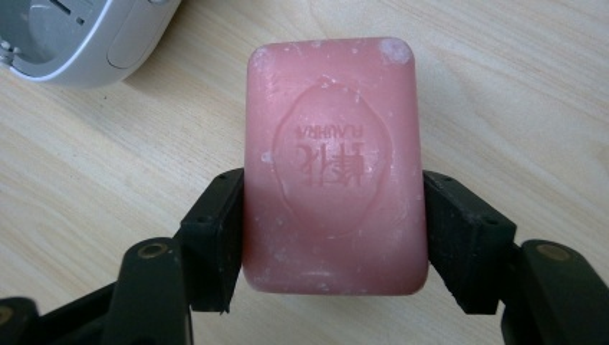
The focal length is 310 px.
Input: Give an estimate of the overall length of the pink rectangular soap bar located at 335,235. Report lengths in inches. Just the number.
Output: 2.7
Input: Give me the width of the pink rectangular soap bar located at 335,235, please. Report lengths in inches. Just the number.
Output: 1.9
